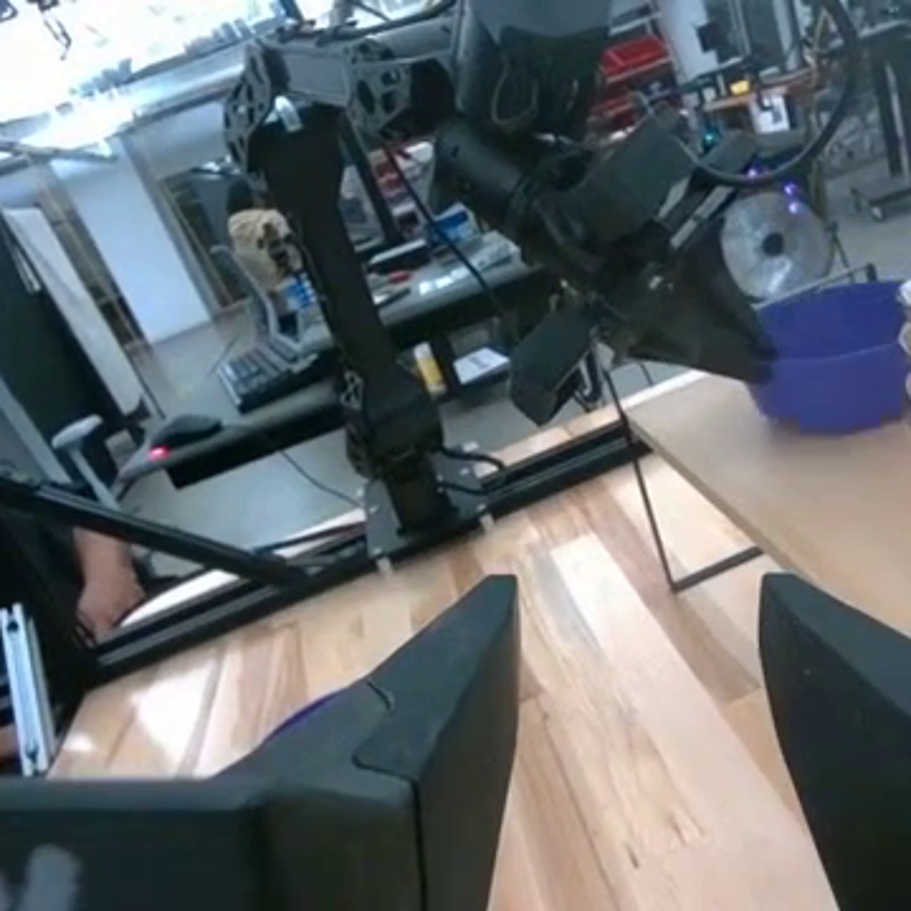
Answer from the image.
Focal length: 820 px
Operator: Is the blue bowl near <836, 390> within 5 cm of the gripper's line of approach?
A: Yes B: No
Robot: B
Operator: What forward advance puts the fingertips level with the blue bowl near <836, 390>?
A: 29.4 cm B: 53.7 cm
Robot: A
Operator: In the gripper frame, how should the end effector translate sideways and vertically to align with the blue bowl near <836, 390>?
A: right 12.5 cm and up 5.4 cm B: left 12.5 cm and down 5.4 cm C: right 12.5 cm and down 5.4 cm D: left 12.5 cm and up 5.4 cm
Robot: C
